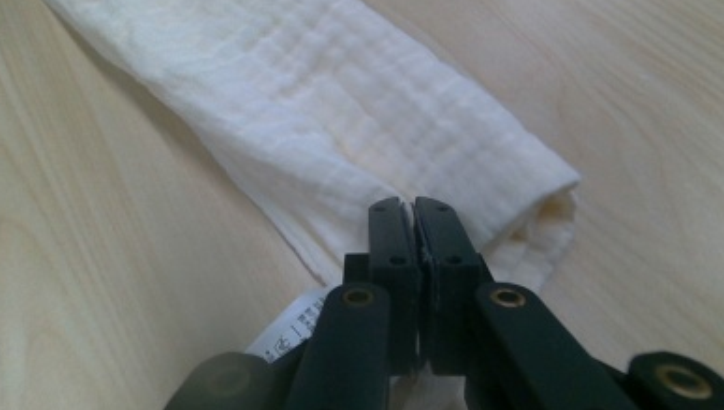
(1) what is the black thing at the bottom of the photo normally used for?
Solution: it's a gripper, used for grabbing and holding things.
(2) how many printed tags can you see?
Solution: there's one printed tag in view.
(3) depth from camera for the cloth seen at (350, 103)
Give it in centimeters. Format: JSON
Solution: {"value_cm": 13.4}
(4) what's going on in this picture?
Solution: a black robot gripper is over a folded, cream-white piece of fabric with a small printed tag, lying on a light wood-grain surface.
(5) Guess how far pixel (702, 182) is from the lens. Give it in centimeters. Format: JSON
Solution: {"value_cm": 12.2}
